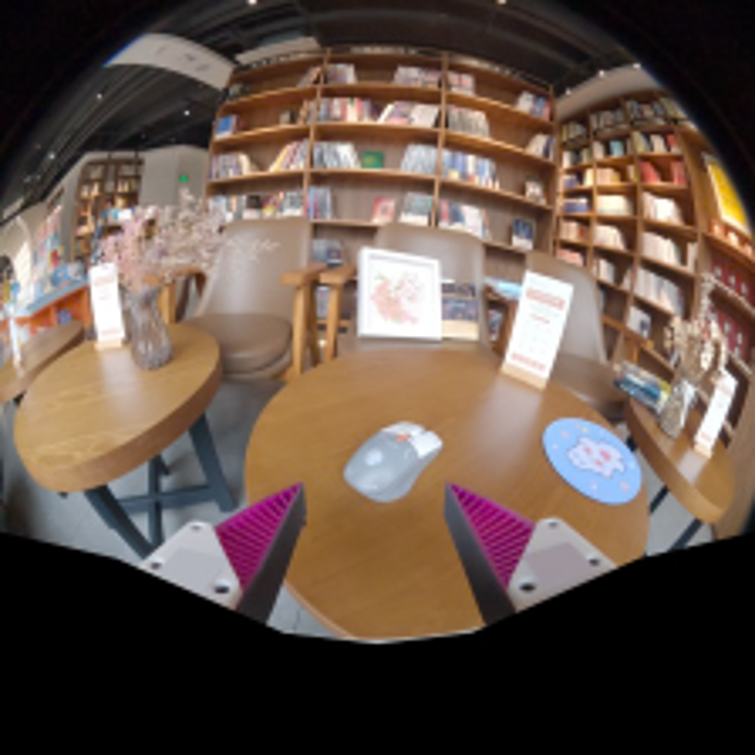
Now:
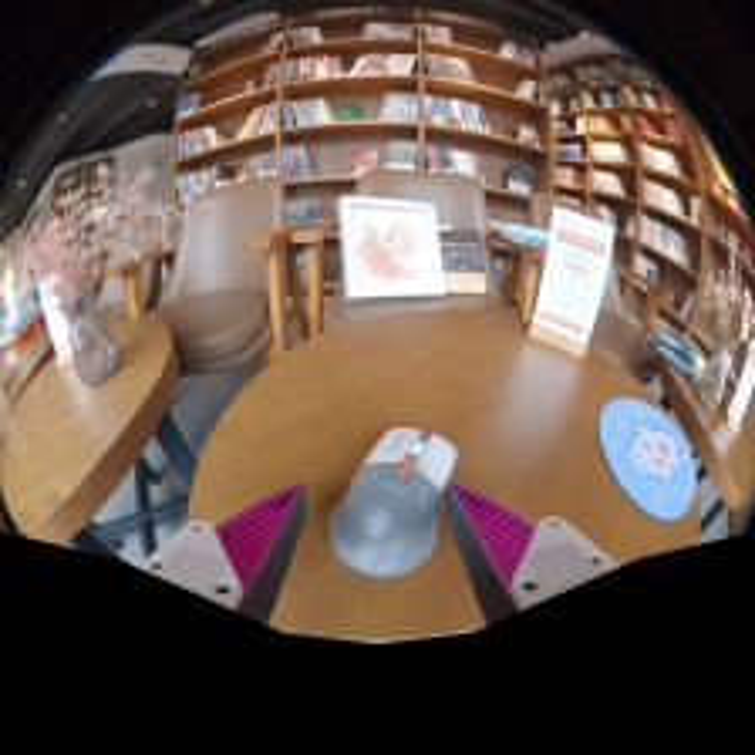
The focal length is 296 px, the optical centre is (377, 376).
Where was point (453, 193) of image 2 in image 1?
[457, 250]
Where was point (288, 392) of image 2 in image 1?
[319, 391]
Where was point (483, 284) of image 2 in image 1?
[475, 332]
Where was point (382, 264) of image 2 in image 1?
[391, 309]
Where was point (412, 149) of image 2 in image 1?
[427, 202]
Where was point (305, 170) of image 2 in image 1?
[327, 211]
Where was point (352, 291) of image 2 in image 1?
[363, 329]
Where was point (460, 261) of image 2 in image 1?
[457, 310]
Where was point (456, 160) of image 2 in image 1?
[466, 214]
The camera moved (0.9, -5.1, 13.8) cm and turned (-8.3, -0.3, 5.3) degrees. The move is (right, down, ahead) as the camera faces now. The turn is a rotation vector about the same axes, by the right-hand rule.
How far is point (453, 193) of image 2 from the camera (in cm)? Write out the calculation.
Same point in image 1: (457, 250)
Lens distortion: too large to triangulate
Depth by eye ≈ 84.1 cm
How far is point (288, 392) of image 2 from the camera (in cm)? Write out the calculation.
Same point in image 1: (319, 391)
Lens distortion: small
With the camera's turn undone = (319, 391) rotated by (8.3, 0.3, -5.3) degrees = (320, 353)
Shift in y = 353 - 392 = -39 px
Pixels from centre = 353 - 376 = -23 px
Depth = (focal length × move down - pixels from centre × move ahead) / shift = (296 × (-5.1) - (-23) × 13.8) / (-39) = (-1509.6 - (-317.4)) / (-39) = -1192.2 / (-39) = 30.6 cm
